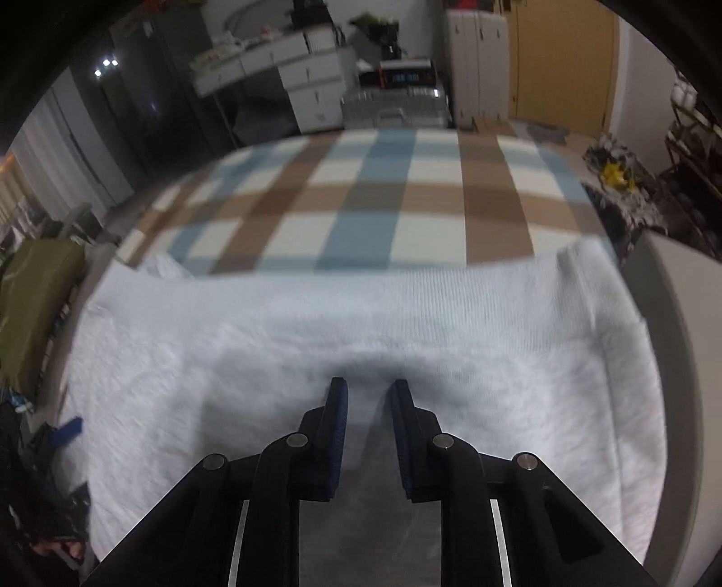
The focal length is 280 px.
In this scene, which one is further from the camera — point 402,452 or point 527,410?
point 527,410

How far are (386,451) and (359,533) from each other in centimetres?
4.5

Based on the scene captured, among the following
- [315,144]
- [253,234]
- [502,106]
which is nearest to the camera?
[253,234]

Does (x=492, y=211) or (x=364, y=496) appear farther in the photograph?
(x=492, y=211)

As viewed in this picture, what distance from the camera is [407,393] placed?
11.2 centimetres

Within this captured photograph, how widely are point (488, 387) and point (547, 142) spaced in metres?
1.714

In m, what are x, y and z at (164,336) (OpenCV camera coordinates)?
(-0.154, 0.017, 0.169)

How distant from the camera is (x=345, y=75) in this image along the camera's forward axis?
1003 mm

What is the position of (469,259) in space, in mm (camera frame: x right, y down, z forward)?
(81, -44, 210)

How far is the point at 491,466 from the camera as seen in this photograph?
7.1 centimetres

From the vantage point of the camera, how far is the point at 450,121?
1002mm

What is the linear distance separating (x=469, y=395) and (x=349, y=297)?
3.12 inches

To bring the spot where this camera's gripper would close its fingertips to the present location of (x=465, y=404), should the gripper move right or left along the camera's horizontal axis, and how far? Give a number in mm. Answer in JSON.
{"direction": "right", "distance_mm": 45}

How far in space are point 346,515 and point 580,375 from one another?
14.0 cm

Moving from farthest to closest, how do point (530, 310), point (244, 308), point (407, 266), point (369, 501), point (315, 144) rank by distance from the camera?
point (315, 144) > point (407, 266) > point (244, 308) > point (530, 310) > point (369, 501)

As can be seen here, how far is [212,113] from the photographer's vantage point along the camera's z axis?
4.105ft

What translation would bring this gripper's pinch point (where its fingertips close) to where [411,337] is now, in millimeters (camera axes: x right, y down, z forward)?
(20, -25, 4)

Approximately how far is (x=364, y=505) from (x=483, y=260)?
190 millimetres

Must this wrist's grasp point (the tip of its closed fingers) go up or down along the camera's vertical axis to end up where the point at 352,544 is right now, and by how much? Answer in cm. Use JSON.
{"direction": "down", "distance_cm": 7.3}

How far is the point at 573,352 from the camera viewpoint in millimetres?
121

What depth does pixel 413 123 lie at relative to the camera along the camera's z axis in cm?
97.3

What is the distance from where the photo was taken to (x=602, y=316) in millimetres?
110

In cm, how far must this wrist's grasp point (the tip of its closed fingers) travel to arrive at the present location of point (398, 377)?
1.5

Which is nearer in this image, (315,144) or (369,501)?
(369,501)

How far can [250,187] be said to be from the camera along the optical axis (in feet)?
1.115

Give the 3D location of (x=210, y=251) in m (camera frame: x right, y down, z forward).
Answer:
(-0.177, -0.071, 0.273)

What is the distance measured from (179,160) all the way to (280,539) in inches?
92.78
